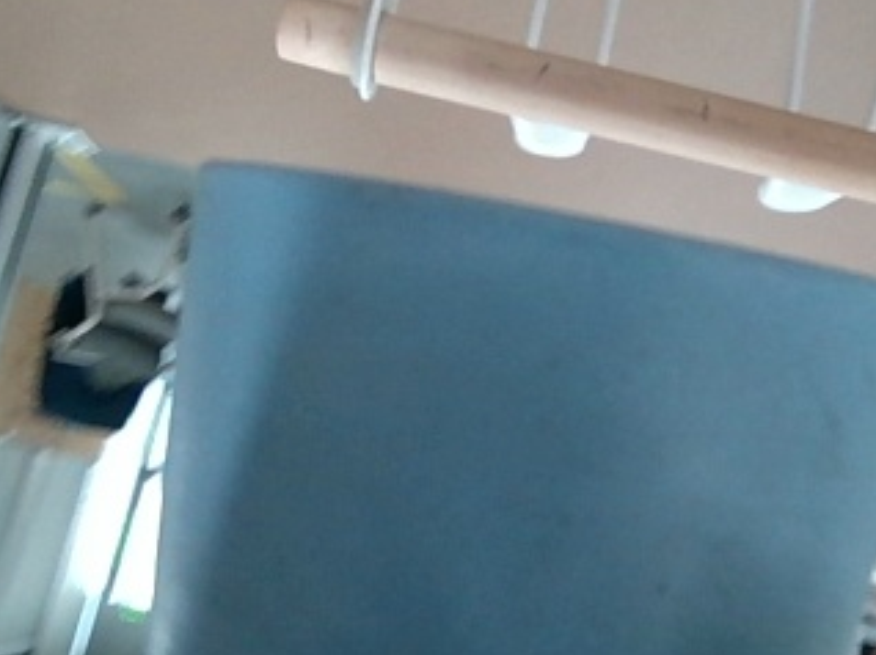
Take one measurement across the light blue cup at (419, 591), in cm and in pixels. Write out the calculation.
Actual size ~ 6.5 cm
Opposite edges: (162, 565), (855, 637)
Size in pixels = sqrt((855 - 162)**2 + (637 - 565)**2) = 697 px
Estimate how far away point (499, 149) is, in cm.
72.9
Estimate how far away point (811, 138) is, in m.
0.209
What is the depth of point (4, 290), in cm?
87.8
